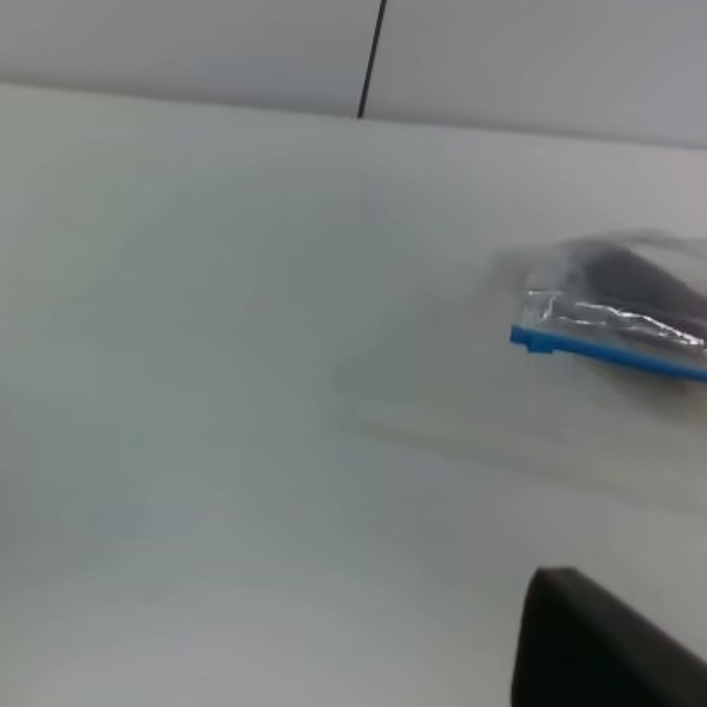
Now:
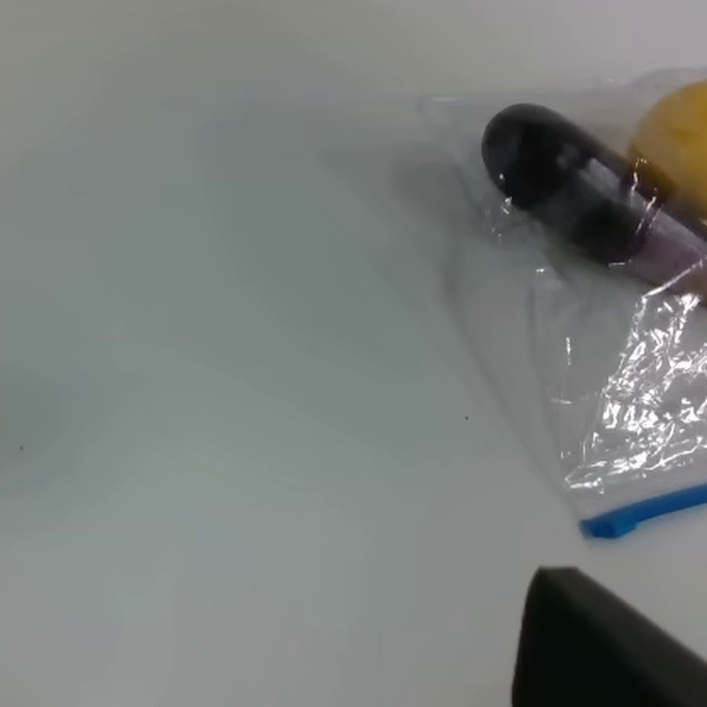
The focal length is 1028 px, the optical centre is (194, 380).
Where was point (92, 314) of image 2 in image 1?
[225, 481]
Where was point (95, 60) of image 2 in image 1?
[235, 255]
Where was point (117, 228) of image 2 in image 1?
[249, 405]
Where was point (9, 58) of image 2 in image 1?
[161, 251]
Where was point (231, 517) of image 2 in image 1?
[344, 677]
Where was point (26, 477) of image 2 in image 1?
[163, 625]
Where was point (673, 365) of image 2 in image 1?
out of view
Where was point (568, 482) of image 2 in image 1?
hidden
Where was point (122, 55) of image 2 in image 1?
[258, 251]
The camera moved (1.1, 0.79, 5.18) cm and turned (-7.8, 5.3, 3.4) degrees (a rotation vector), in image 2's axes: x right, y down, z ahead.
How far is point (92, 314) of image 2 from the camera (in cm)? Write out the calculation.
Match in image 1: (225, 481)
Lens distortion: small
With the camera's turn undone = (225, 481) rotated by (7.8, -5.3, -3.4) degrees = (132, 342)
Parallax in x = 132 - 92 = 40 px
Pixels from centre = 132 - 194 = -62 px
Depth = (focal length * move right - pixels from centre * move ahead) / parallax = (1028 * 1.1 - (-62) * 5.18) / 40 = (1130.8 - (-321.16)) / 40 = 1451.96 / 40 = 36.3 cm
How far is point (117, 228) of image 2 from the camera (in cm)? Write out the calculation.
Match in image 1: (249, 405)
Lens distortion: small
With the camera's turn undone = (249, 405) rotated by (7.8, -5.3, -3.4) degrees = (151, 264)
Parallax in y = 264 - 228 = 36 px
Pixels from centre = 264 - 380 = -116 px
Depth = (focal length * move down - pixels from centre * move ahead) / parallax = (1028 * 0.79 - (-116) * 5.18) / 36 = (812.12 - (-600.88)) / 36 = 1413 / 36 = 39.2 cm
